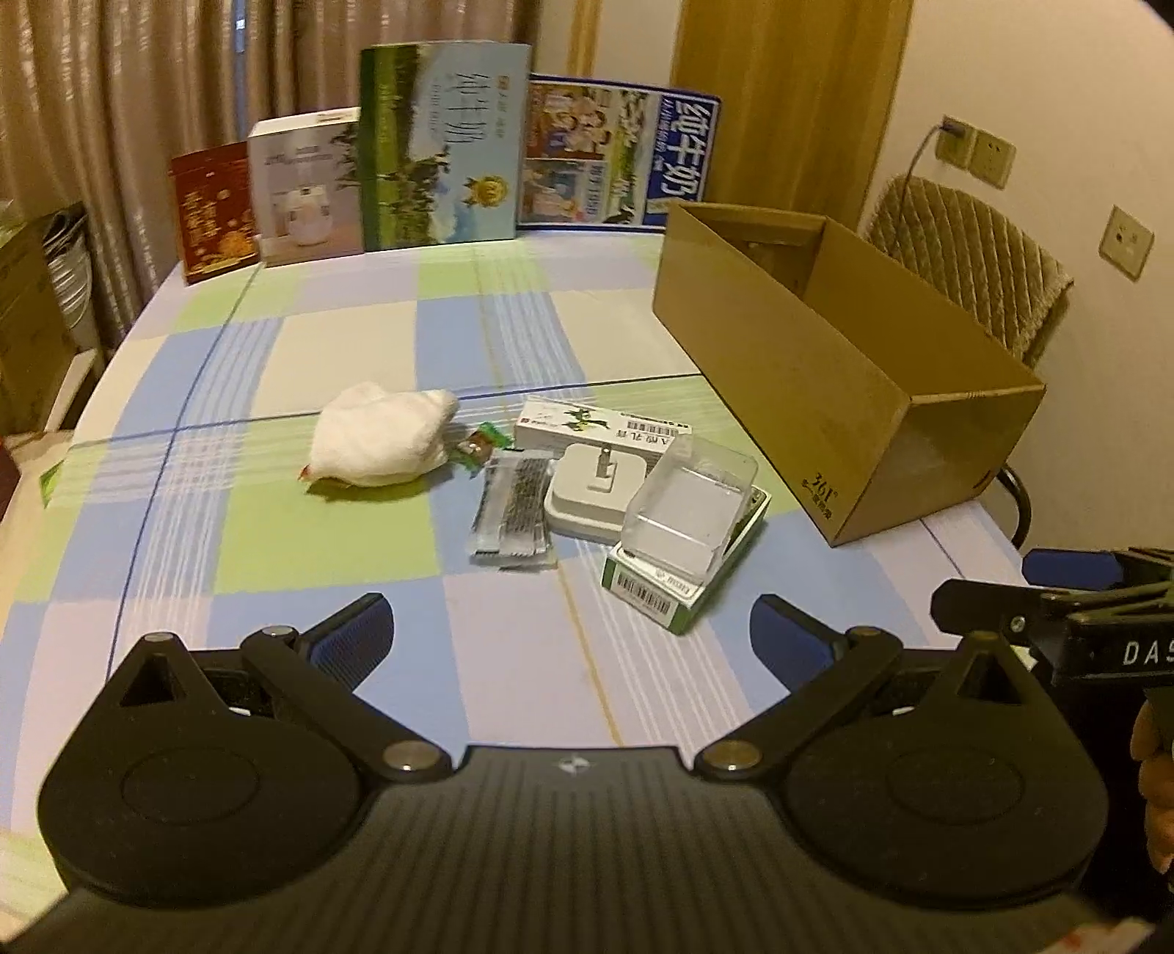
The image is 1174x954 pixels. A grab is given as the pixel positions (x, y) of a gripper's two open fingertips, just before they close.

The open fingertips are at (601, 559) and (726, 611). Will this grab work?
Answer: No

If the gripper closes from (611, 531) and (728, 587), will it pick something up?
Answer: Yes

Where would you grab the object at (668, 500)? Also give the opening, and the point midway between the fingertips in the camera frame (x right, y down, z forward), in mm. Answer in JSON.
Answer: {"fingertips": [[617, 514], [747, 566]], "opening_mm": 89, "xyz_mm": [68, 47, 340]}

